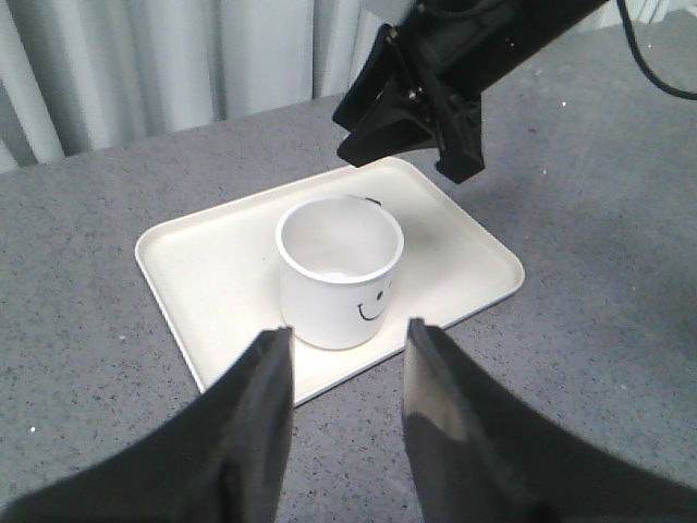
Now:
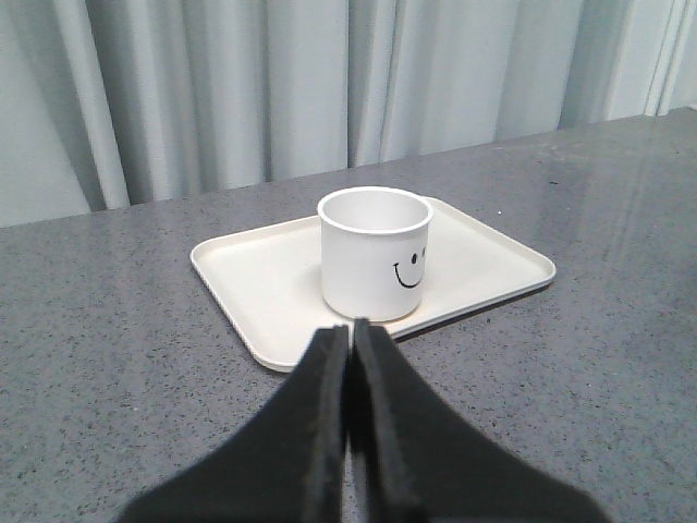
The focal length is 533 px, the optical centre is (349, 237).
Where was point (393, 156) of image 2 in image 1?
hidden
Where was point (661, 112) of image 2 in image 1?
[657, 17]
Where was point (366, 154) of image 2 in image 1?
[333, 81]
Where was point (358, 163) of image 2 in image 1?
[324, 93]
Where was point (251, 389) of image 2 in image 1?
hidden
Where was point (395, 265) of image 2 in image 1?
[360, 305]
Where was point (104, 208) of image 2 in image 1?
[32, 162]
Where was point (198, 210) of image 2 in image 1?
[142, 168]
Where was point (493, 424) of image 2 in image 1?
hidden
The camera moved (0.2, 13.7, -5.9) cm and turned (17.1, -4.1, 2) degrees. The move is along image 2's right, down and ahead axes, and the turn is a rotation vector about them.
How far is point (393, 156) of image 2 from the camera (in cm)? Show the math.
Same point in image 1: hidden, so can't triangulate
Estimated depth ~ 82.9 cm
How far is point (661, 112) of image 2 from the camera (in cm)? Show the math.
Same point in image 1: (657, 17)
Lens distortion: small
With the camera's turn undone = (657, 17) rotated by (-17.1, 4.1, -2) degrees = (679, 171)
Disparity in y = 171 - 112 = 59 px
Pixels from centre = 171 - 237 = -66 px
Depth = (focal length * move down - pixels from centre * move ahead) / disparity = (533 * 13.7 - (-66) * (-5.9)) / 59 = (7302.1 - 389.4) / 59 = 6912.7 / 59 = 117.2 cm
